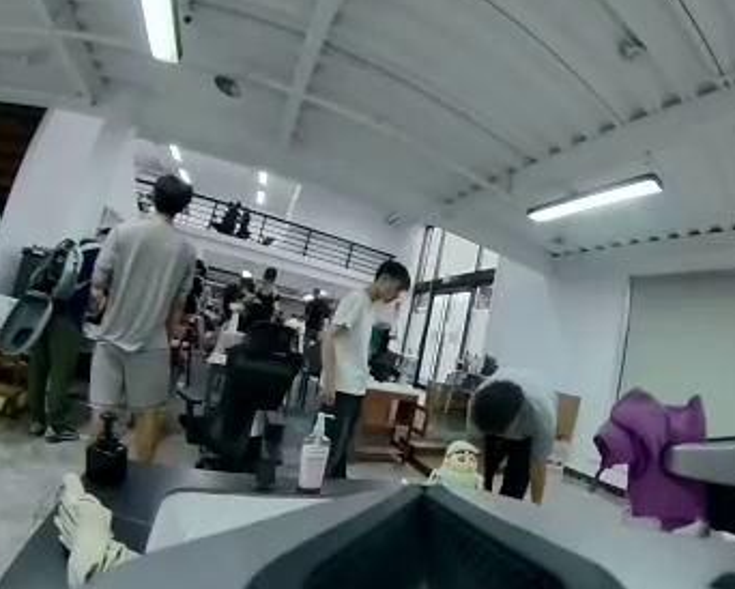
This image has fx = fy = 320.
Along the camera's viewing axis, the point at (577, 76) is 1.5 metres out.
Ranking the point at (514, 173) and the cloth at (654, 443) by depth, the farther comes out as the point at (514, 173).
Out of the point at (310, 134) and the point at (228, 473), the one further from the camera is the point at (310, 134).
